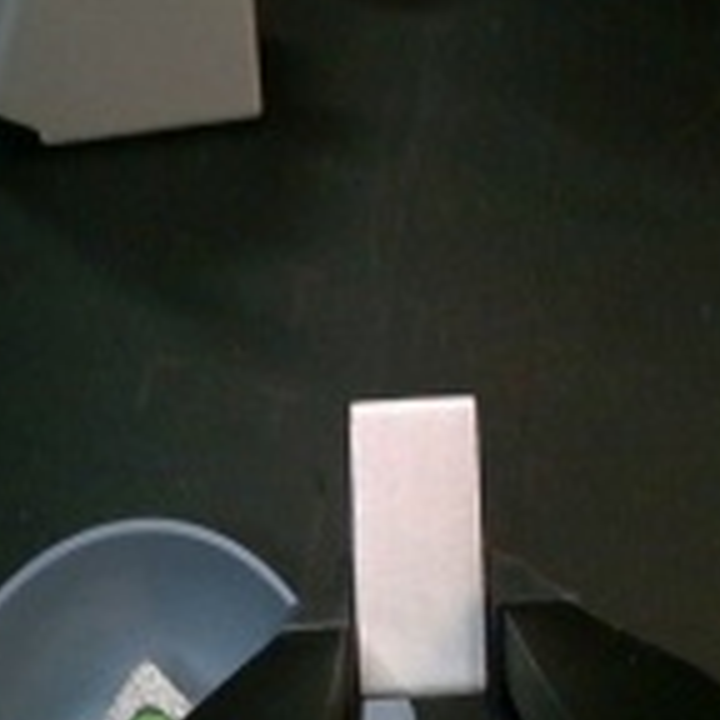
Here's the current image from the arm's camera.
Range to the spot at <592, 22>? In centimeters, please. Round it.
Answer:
Approximately 35 cm.
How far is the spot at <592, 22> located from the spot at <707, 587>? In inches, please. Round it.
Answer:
Approximately 8 in.
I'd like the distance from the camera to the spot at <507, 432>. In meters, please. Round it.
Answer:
Approximately 0.29 m.
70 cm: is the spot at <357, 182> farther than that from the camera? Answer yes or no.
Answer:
No.
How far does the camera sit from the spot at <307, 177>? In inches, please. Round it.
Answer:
Approximately 13 in.
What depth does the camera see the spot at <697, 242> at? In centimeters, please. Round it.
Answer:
Approximately 32 cm.
